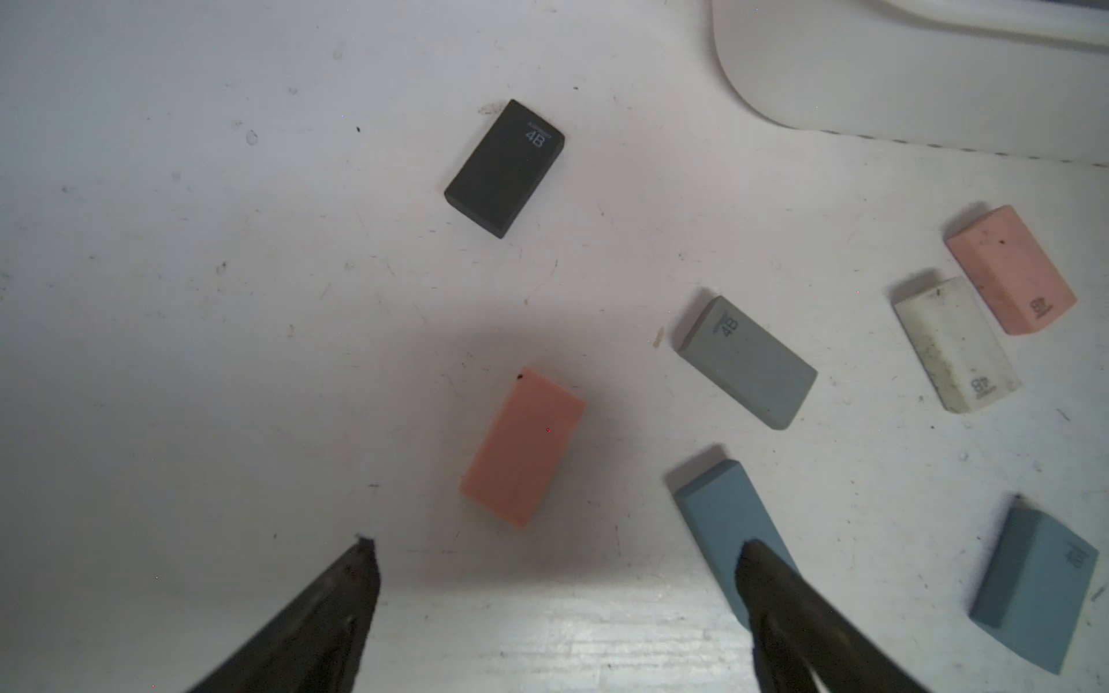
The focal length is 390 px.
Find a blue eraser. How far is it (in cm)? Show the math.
Location: (717, 516)
Endpoints: (706, 560), (774, 524)
Size in the image = √((774 - 706)² + (560 - 524)²) = 77 px
Physical size ≈ 2.6 cm
Depth = focal length × physical size / size in the image = 390 × 2.6 / 77 = 13.2 cm
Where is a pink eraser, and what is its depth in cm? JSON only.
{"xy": [522, 447], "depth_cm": 12.9}
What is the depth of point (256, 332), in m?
0.14
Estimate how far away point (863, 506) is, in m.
0.14
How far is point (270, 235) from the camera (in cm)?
14.2
